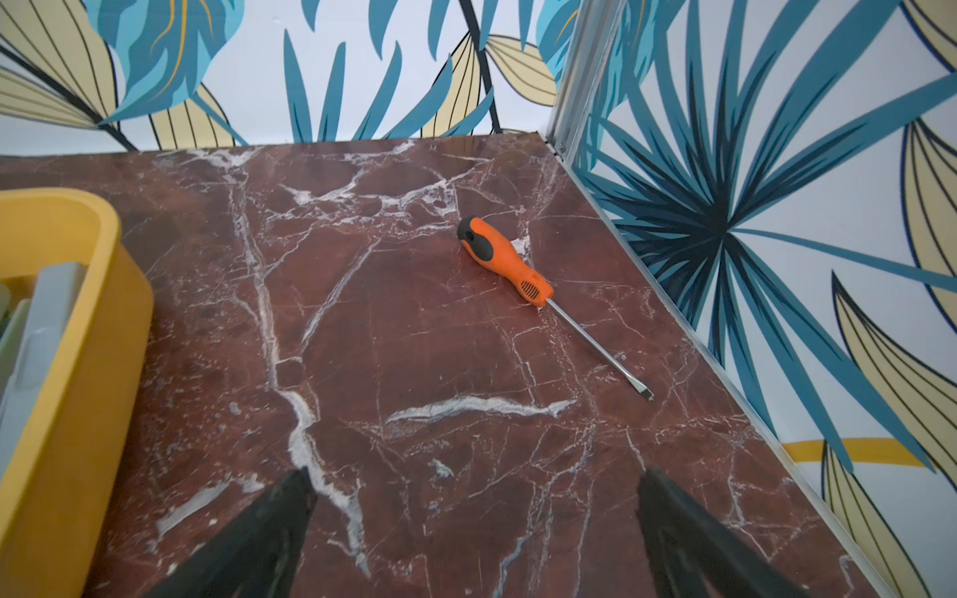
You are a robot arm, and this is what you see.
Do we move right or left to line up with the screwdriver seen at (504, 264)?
Right.
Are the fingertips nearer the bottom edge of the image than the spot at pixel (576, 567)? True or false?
False.
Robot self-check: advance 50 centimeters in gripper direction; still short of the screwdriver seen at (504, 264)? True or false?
false
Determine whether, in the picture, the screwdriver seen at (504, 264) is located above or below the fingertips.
Above.
